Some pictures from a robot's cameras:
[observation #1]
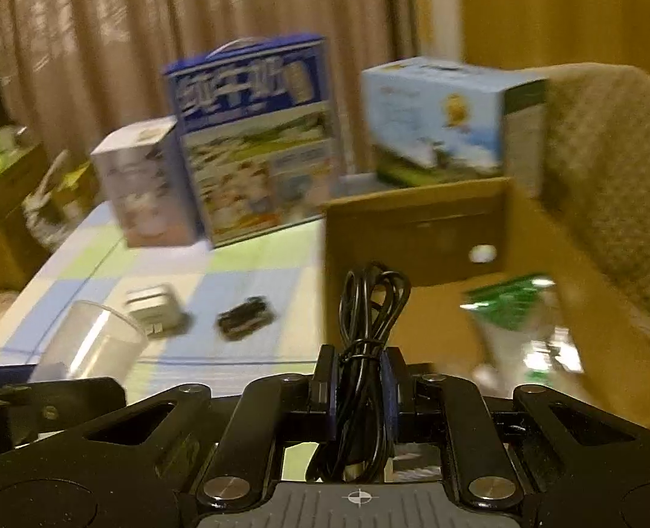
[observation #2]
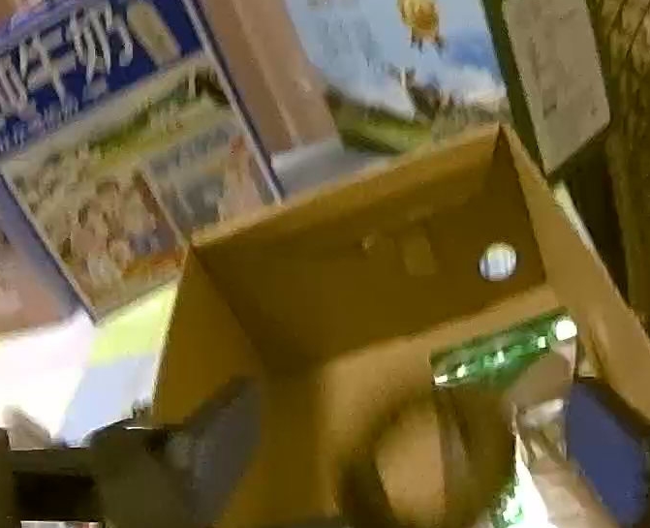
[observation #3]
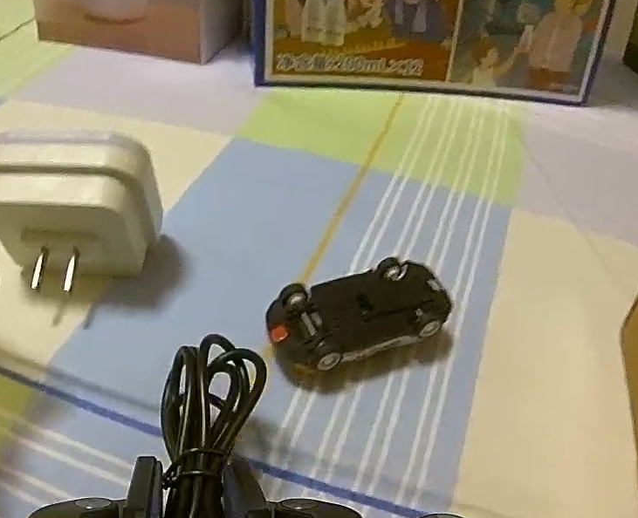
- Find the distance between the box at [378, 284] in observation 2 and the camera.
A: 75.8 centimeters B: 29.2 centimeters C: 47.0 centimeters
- C
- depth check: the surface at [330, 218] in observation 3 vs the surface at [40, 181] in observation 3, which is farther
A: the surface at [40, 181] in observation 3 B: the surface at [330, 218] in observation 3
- B
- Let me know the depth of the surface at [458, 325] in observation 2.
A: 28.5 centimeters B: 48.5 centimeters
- B
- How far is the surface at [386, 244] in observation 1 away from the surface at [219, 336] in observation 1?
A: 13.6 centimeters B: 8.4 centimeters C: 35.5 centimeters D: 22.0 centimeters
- D
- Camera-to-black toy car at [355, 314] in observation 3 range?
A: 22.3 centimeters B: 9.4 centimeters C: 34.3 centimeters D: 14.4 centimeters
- A
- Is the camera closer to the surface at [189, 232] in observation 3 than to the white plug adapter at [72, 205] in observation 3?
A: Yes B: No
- B
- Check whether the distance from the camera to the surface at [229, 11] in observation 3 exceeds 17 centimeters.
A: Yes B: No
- A
